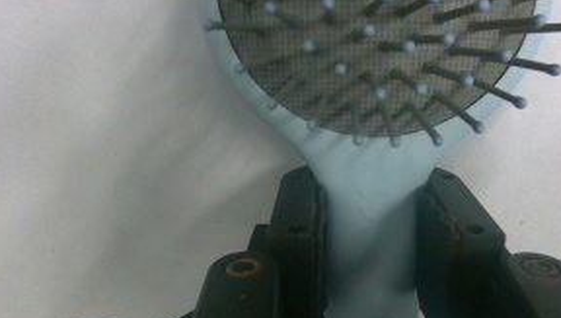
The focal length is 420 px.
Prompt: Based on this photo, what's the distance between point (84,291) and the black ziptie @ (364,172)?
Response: This image doesn't seem to have a black ziptie in it.

